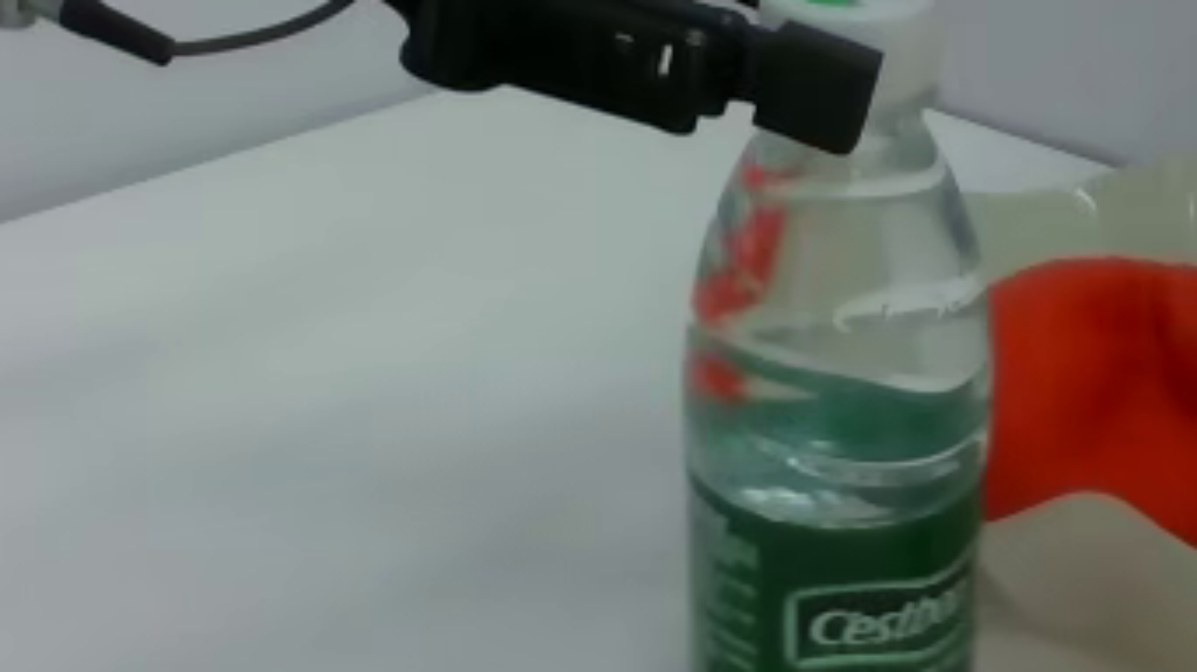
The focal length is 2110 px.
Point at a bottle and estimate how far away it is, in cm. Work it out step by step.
Pixel: (841, 337)
Edge pixels: (687, 404), (988, 404)
Apparent span = 988 - 687 = 301 px
True span ≈ 5.8 cm
Distance from the camera = focal length · true span / apparent span = 2110 · 5.8 / 301 = 40.7 cm
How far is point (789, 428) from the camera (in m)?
0.400
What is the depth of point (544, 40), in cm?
37.9
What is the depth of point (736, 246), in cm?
40.0
